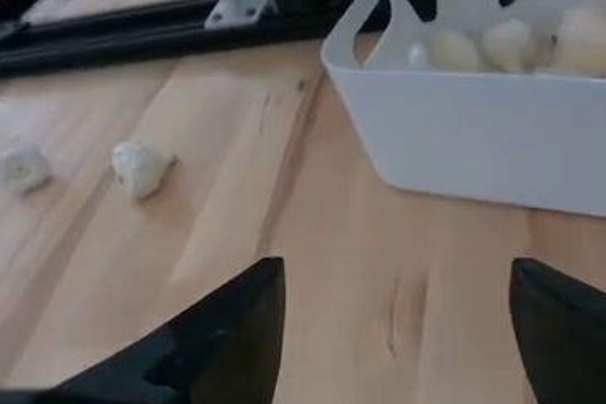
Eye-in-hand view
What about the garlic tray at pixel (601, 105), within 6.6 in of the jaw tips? yes
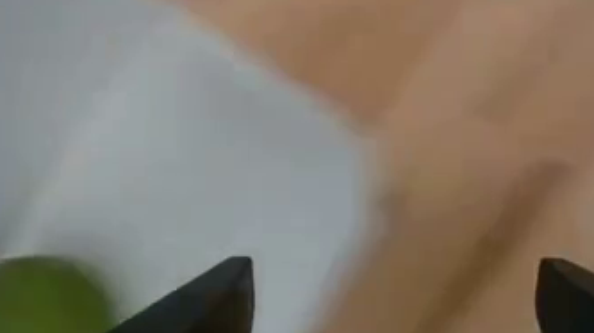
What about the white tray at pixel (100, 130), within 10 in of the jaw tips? yes
